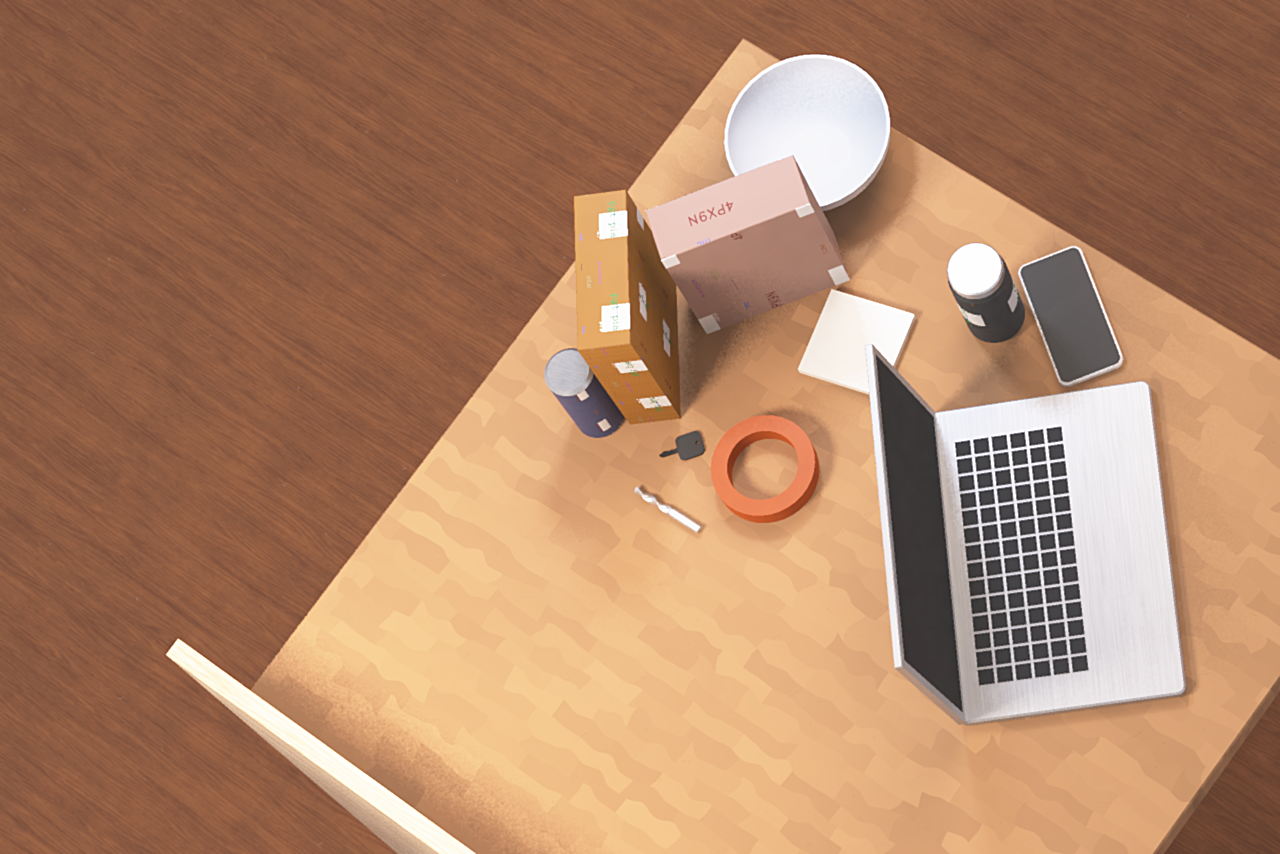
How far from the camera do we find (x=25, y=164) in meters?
5.610

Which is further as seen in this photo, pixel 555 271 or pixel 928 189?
pixel 555 271

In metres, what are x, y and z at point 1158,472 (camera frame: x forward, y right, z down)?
(4.226, 0.525, 0.046)

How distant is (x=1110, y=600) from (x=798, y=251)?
48.3cm

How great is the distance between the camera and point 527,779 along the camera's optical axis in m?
4.290

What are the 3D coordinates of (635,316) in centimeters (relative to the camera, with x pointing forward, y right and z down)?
(423.0, -0.5, -11.2)

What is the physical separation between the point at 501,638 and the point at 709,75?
127.1 centimetres

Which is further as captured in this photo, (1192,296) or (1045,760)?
(1192,296)

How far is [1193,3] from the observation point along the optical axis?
527.0 cm

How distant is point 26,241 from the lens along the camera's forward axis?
18.266 ft

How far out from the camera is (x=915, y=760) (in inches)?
165.15

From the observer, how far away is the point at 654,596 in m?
4.326

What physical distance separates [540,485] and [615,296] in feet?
0.920

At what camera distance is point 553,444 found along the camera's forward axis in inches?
173.82

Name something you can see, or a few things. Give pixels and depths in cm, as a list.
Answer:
- jar (985,293): 421.2 cm
- key (687,446): 437.3 cm

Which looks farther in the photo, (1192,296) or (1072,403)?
(1192,296)

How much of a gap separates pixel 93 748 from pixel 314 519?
402 millimetres

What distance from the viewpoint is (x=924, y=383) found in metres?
4.335
